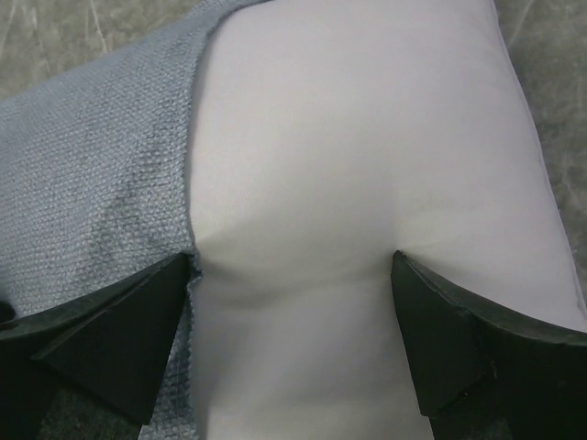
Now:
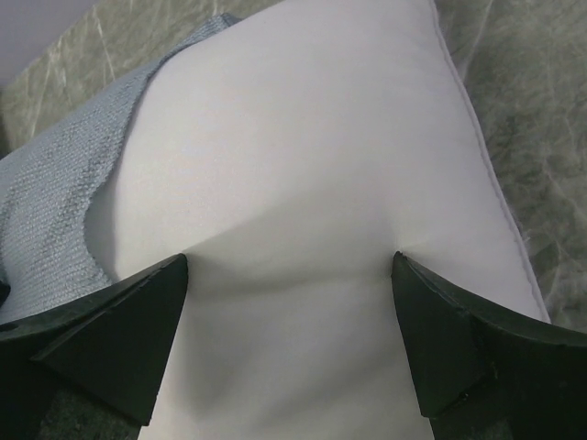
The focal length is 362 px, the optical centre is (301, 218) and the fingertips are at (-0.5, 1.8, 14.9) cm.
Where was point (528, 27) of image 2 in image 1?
[564, 35]
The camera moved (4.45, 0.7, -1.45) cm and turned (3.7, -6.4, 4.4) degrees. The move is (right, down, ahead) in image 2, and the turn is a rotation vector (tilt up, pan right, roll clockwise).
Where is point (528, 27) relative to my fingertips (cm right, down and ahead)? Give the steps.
Same point in image 1: (564, 35)
Lens distortion: small
With the camera's turn undone = (564, 35) rotated by (-3.7, 6.4, -4.4) degrees = (605, 27)
Parallax in x = 605 − 528 = 77 px
Pixels from centre = 605 − 301 = 304 px
Depth = (focal length × move right − pixels from centre × move ahead) / parallax = (362 × 4.45 − 304 × (-1.45)) / 77 = (1610.9 − (-440.8)) / 77 = 2051.7 / 77 = 26.6 cm
Right of the camera ≈ 17.0 cm
Down from the camera ≈ -14.3 cm
From the fingertips = (right, down, depth) − fingertips = (17.0, -14.3, 26.6) − (-0.5, 1.8, 14.9) = (17.5, -16.1, 11.7) cm
Would the fingertips close on that exact spot? no
